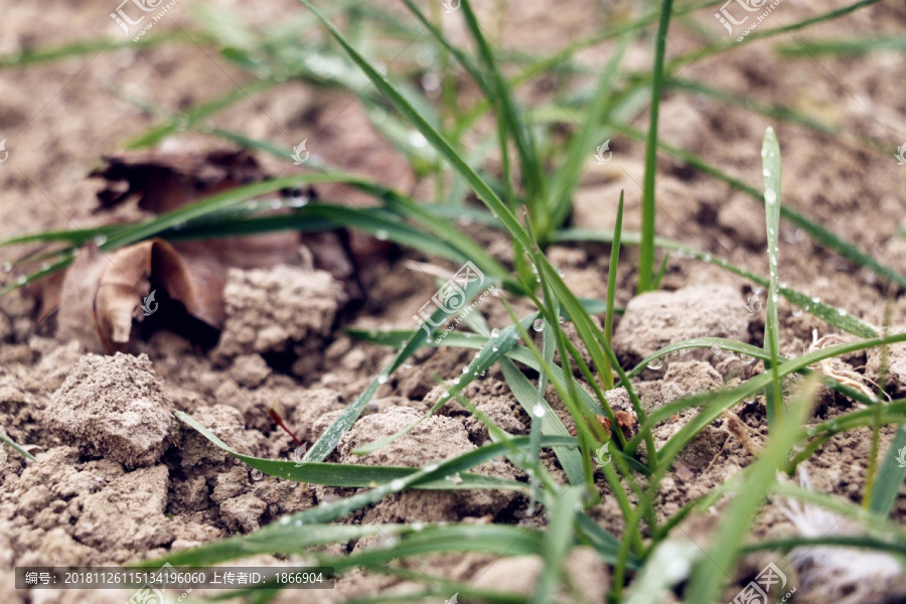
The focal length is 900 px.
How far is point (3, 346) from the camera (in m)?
0.219
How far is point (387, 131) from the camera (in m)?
0.271
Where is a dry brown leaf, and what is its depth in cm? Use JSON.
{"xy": [184, 263], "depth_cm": 22.6}
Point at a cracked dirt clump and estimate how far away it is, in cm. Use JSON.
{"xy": [680, 319], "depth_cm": 20.4}
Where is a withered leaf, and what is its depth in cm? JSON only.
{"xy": [124, 291], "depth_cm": 21.1}
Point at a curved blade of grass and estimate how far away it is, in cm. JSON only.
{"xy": [340, 509], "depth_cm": 16.2}
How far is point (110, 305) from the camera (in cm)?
20.8
